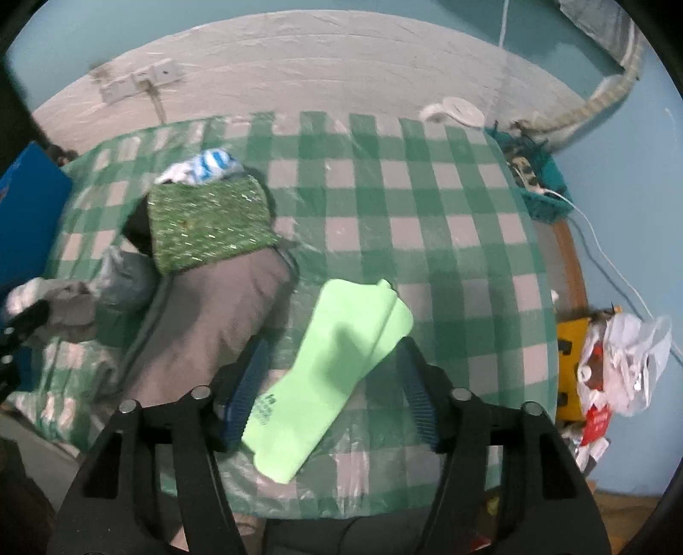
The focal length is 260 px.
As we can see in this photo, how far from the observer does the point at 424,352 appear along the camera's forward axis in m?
0.199

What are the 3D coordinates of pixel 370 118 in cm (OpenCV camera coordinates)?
(4.6, -18.1, 26.1)

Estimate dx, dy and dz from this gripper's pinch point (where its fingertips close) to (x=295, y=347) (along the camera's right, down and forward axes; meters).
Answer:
(-0.029, 0.019, 0.071)

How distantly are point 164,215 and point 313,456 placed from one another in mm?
218

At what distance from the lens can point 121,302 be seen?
165mm

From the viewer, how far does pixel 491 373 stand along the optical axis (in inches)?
7.35

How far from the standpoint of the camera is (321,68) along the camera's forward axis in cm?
54.3

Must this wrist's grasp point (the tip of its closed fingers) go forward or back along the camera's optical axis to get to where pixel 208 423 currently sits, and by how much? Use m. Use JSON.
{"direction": "back", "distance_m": 0.065}

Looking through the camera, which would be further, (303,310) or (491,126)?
(491,126)

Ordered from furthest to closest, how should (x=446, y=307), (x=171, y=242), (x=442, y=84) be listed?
1. (x=442, y=84)
2. (x=446, y=307)
3. (x=171, y=242)

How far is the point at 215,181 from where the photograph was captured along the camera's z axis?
205mm

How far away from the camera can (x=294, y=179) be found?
0.251 metres

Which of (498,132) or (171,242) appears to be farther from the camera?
(498,132)

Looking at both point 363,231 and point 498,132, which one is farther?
point 498,132

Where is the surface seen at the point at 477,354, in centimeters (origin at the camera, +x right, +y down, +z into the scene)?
(12.6, 6.7, 19.4)

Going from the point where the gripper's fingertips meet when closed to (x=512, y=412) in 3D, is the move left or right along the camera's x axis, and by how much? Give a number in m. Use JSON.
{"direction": "right", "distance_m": 0.059}

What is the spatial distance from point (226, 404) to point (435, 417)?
0.063 metres

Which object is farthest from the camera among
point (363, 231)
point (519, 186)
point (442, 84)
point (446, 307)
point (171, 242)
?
point (519, 186)

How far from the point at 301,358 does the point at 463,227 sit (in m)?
0.194

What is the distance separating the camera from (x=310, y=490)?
14.5 cm

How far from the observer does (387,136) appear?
10.30 inches

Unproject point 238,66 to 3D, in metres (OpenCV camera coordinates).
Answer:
(-0.249, -0.570, 0.515)

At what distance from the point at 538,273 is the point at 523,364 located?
9.3cm

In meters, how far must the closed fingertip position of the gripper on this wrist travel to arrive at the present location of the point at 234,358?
0.071

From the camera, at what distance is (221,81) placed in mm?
554

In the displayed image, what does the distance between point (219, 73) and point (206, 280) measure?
27.53 inches

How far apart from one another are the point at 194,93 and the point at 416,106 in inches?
26.51
